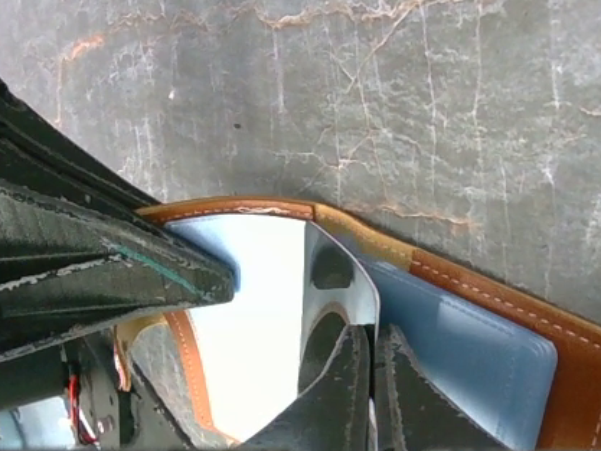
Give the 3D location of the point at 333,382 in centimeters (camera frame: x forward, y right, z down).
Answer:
(10.3, 0.6, 2.6)

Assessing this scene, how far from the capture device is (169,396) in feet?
1.050

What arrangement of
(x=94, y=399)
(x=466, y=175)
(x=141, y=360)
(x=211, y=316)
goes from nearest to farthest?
(x=466, y=175), (x=211, y=316), (x=141, y=360), (x=94, y=399)

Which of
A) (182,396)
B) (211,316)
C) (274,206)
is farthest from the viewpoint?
(182,396)

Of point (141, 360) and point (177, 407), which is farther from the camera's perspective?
point (141, 360)

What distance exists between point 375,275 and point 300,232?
3.3cm

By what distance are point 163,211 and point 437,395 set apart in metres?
0.120

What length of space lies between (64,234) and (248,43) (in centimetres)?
8.1

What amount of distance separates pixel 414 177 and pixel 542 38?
0.046 metres

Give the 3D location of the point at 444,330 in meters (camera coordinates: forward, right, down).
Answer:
(0.141, 0.034, 0.024)

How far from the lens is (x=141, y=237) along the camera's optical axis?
183mm

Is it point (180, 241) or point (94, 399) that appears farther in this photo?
point (94, 399)

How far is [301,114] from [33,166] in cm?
7.2

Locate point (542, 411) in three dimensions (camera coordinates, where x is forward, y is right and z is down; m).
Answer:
(0.122, 0.050, 0.039)

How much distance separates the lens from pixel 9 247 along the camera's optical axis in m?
0.180

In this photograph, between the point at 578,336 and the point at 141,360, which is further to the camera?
the point at 141,360

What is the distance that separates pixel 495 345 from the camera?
5.07 inches

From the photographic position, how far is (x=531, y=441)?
12.4 cm

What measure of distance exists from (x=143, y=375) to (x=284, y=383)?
0.165 meters

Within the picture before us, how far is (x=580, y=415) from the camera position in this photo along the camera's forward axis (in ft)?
0.377

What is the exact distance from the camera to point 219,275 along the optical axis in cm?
19.5

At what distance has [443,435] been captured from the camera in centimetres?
7.9

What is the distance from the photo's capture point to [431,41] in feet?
0.455
